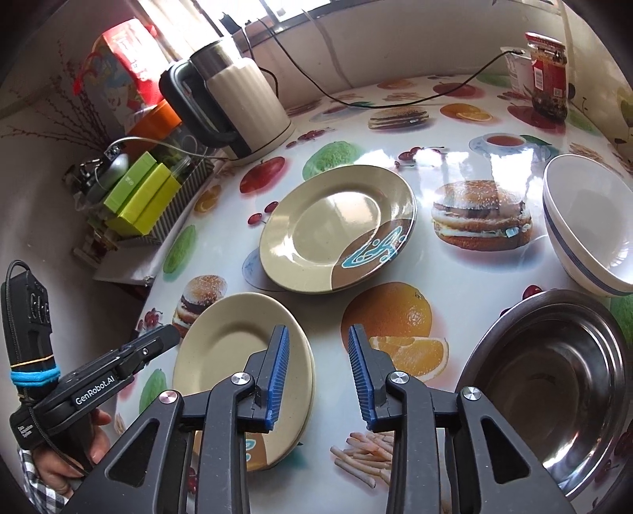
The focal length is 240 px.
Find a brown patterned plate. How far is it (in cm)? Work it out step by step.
Pixel: (348, 220)
Endpoints: (262, 266), (412, 191)
Size in the image = √((412 - 262)² + (266 - 191)²) = 168 px
Physical size ≈ 14.7 cm
Depth = focal length · physical size / size in the image = 240 · 14.7 / 168 = 21.0 cm
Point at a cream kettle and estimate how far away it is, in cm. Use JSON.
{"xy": [218, 91], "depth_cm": 28.8}
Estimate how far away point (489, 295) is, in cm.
13.7
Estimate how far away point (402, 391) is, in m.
0.069
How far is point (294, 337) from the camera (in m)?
0.169
